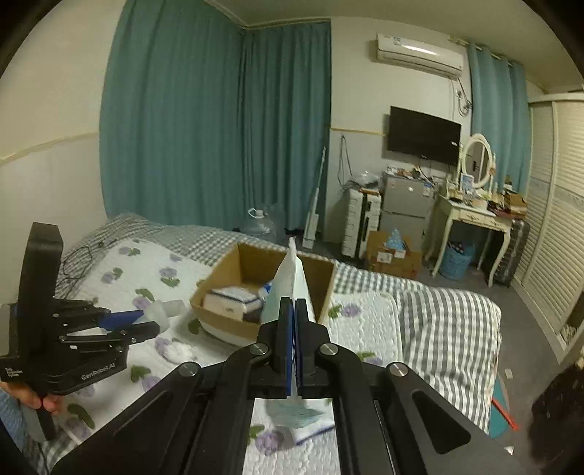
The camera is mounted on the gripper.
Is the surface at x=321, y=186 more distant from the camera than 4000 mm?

no

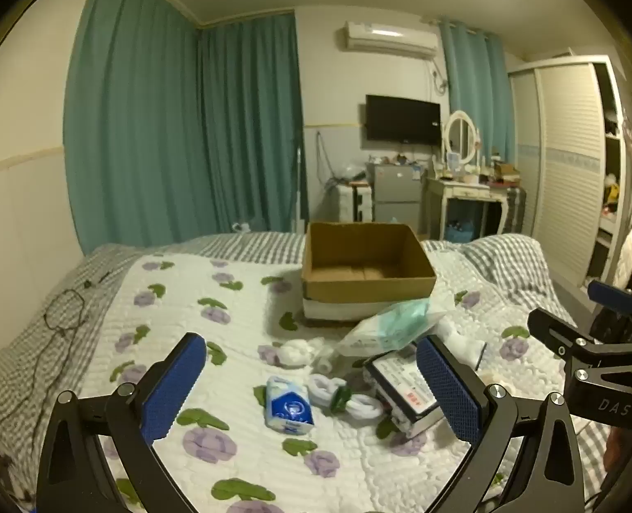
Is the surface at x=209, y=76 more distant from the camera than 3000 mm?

no

